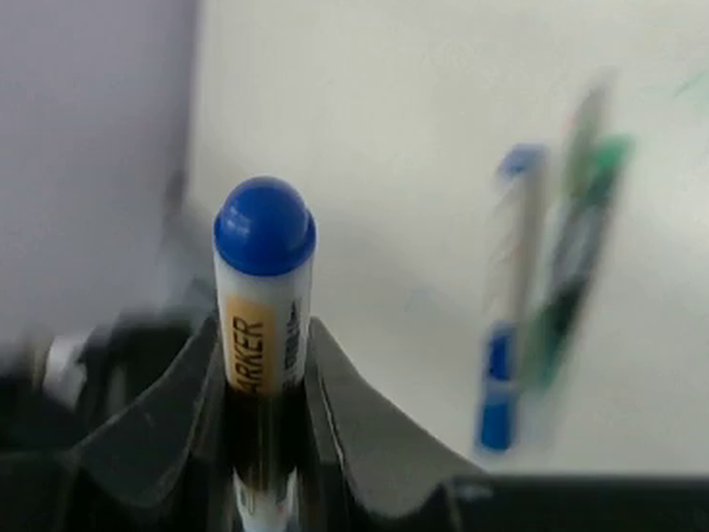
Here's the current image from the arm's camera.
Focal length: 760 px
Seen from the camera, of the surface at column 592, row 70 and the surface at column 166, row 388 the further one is the surface at column 592, row 70.
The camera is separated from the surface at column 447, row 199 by forty centimetres.
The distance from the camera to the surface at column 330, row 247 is fifty-one centimetres.
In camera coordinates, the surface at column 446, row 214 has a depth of forty centimetres.
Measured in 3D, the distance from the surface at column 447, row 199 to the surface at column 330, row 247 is thirteen centimetres.
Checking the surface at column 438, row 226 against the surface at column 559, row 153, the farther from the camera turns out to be the surface at column 438, row 226.
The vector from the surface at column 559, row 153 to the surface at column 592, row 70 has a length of four centimetres.
